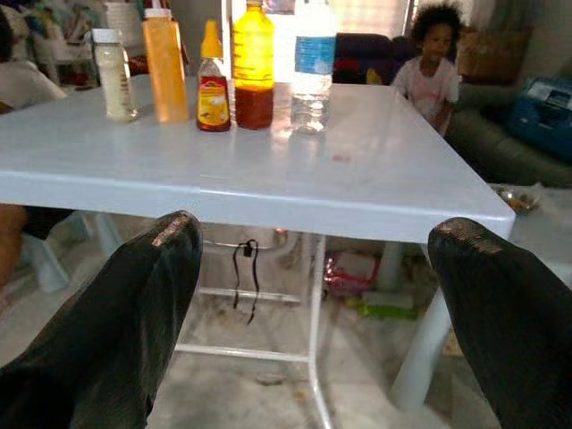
**depth check: point (283, 207) beyond point (204, 394)?**
no

**What's the length of the vector from point (465, 347) to point (419, 343)? I need it in inches. Reply in plain English.**
Just about 33.1 inches.

**Is point (429, 187) nearer the camera than point (216, 382) is?**
yes

**Camera distance of point (419, 343)? I need it in inches. Reply in plain English.**
The depth is 32.9 inches.

